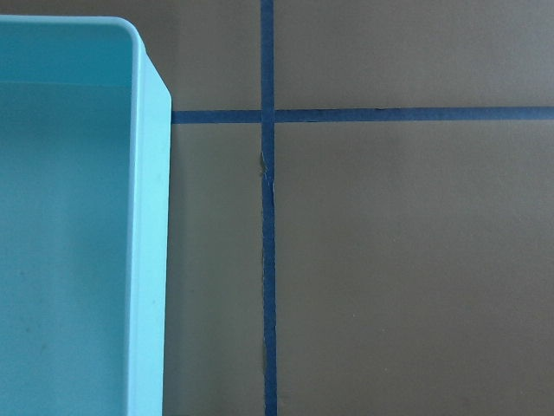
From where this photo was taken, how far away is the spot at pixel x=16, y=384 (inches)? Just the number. 12.6
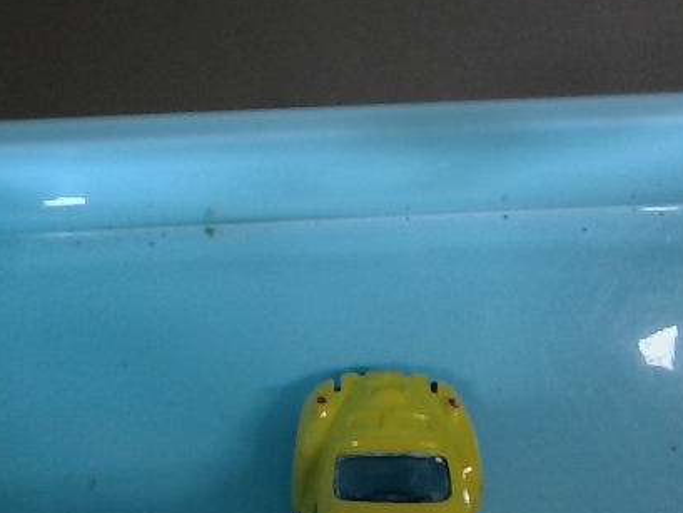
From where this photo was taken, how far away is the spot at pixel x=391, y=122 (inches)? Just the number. 4.4
